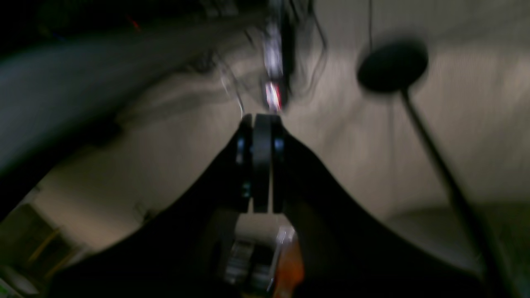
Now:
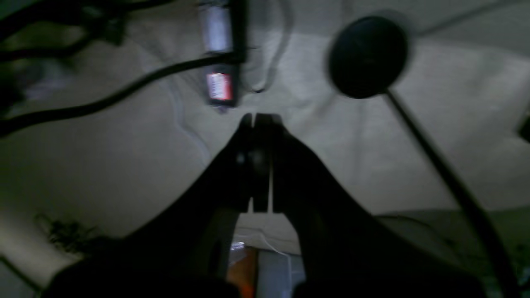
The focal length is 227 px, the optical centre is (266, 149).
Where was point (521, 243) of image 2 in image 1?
out of view
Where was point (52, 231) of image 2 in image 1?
[144, 215]
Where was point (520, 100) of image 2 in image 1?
out of view
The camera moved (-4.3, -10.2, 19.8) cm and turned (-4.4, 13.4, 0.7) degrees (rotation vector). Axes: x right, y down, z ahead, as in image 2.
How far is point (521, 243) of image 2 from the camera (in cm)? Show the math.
In image 1: out of view, so can't triangulate
Estimated depth ~ 112.9 cm
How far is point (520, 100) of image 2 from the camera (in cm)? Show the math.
In image 1: out of view, so can't triangulate
Estimated depth ~ 64.9 cm
